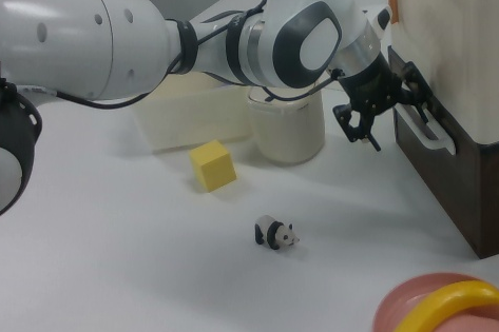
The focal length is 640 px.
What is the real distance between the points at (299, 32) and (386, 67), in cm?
19.2
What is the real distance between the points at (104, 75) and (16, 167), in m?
0.119
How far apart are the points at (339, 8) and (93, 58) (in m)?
0.338
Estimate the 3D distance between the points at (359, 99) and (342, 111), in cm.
4.5
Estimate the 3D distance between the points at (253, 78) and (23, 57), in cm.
31.3
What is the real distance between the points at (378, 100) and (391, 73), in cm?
4.9
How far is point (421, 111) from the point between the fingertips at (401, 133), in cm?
5.3
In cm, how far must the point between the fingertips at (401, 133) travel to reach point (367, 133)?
6.5
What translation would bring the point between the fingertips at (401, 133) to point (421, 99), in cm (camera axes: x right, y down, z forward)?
2.6, -5.1, -3.9
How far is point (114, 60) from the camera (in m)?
0.583
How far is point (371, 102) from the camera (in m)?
0.938
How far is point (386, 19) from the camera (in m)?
0.906
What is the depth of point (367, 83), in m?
0.889
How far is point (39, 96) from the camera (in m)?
0.554
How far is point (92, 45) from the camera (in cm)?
56.3
